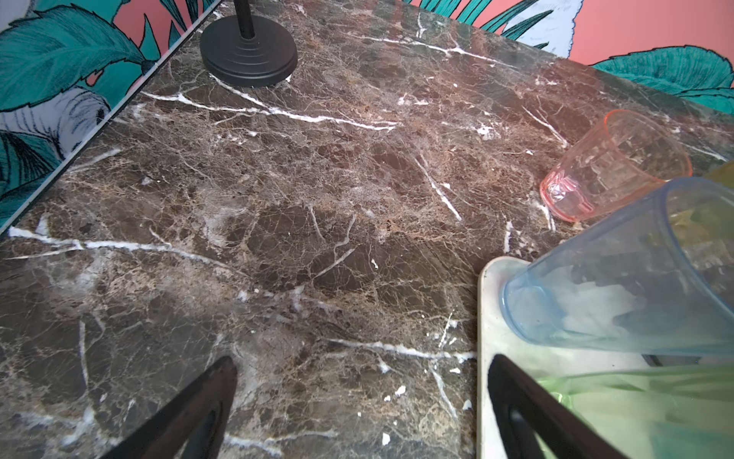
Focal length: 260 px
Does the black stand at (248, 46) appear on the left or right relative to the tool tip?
left
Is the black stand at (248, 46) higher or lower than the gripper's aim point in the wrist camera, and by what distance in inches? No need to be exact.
up: 5 inches
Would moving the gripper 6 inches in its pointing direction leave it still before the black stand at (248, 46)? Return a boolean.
true
